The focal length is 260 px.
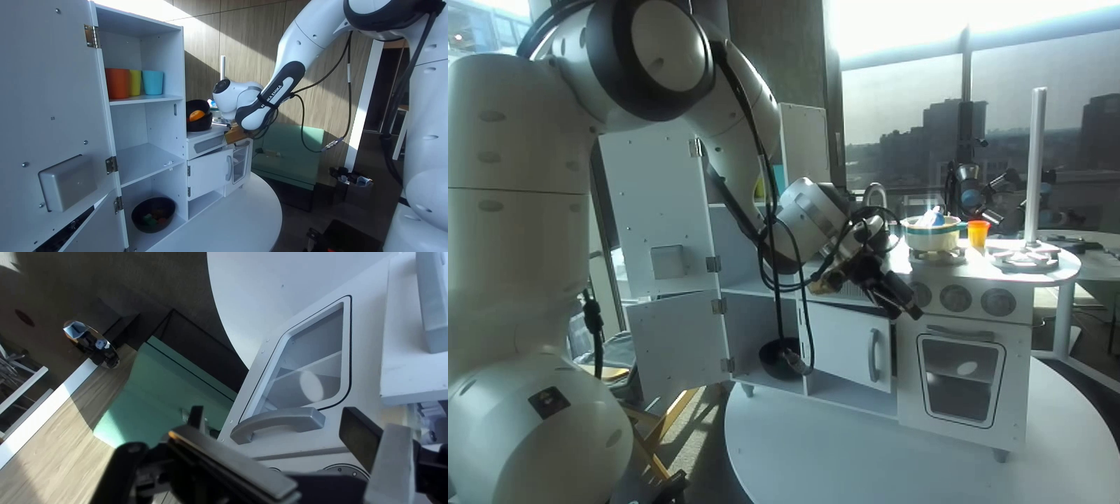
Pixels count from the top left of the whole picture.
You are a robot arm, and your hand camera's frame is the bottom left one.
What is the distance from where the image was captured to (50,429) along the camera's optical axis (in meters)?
1.822

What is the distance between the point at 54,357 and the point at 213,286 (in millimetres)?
3439

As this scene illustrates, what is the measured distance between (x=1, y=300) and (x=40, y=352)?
2.696 feet

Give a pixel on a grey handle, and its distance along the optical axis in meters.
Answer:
(280, 420), 0.250 meters

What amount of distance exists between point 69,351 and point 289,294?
10.229 feet

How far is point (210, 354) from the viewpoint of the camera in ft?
6.465

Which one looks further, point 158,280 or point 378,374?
point 158,280

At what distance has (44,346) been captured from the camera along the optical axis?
3.160m

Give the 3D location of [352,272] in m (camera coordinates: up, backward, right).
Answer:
(0.180, -0.435, 0.215)

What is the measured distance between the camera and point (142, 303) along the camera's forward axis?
6.031 ft

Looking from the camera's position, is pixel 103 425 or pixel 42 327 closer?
pixel 103 425

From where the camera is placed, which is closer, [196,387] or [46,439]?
[196,387]

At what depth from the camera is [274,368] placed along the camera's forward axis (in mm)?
414

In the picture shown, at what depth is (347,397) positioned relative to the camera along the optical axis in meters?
0.232

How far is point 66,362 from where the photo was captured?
10.614ft

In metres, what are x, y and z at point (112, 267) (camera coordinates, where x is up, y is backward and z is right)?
(0.741, -1.705, -0.748)

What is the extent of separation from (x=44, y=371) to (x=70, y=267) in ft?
8.202

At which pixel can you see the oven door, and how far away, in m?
[366,357], 0.250 m

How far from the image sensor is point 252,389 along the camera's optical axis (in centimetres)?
40.9
